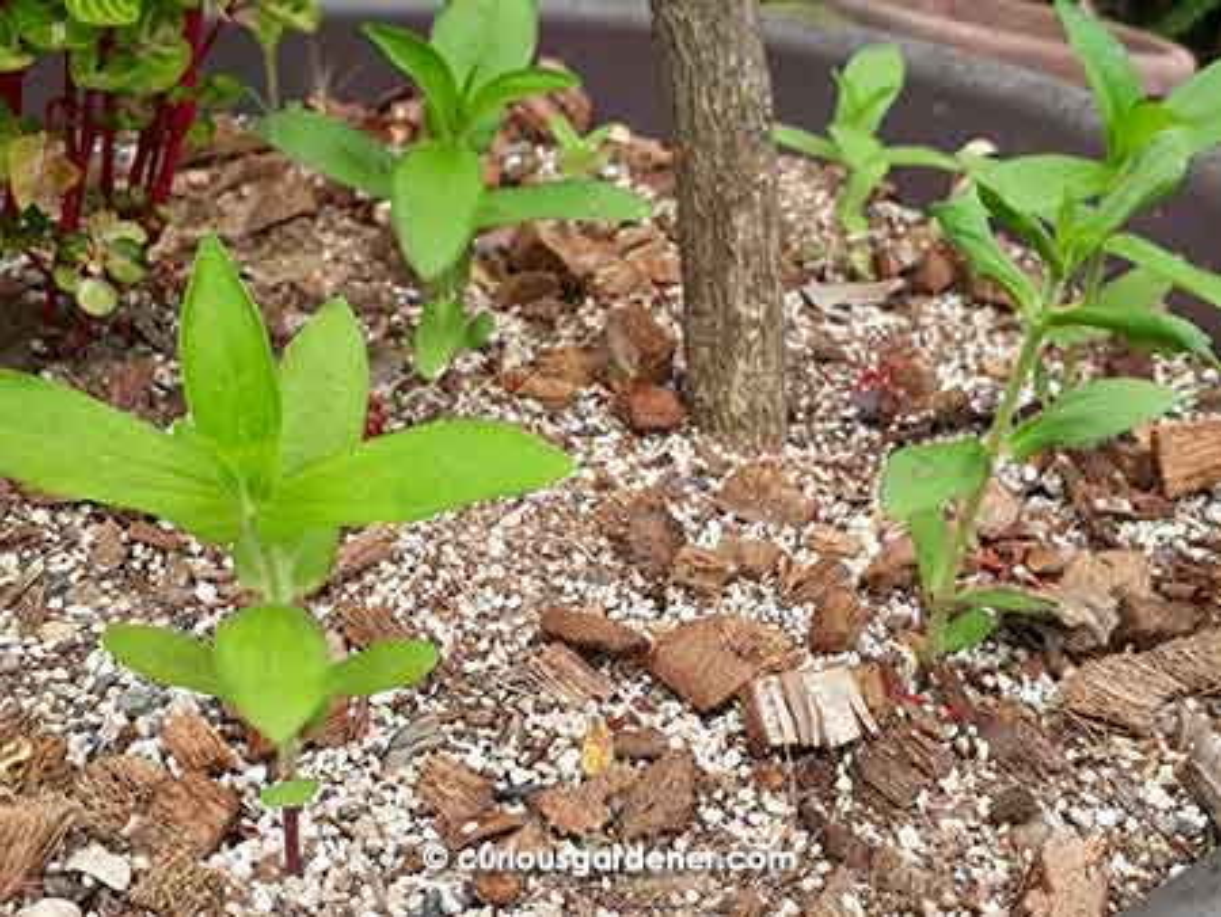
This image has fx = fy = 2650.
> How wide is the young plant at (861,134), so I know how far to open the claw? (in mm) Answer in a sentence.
The physical width of the young plant at (861,134) comes out to 46 millimeters.
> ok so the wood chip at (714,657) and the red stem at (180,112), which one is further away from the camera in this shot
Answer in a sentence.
From the camera's viewpoint, the farther of the wood chip at (714,657) and the red stem at (180,112) is the red stem.
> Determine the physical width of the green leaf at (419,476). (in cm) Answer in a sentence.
The green leaf at (419,476) is approximately 1.3 centimeters in width.
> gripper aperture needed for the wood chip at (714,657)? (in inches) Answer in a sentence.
The wood chip at (714,657) has a width of 0.6 inches.
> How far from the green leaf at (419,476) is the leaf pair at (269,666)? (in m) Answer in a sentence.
The leaf pair at (269,666) and the green leaf at (419,476) sit about 0.037 meters from each other.
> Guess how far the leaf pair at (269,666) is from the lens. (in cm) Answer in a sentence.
The leaf pair at (269,666) has a depth from the camera of 40.3 centimeters.
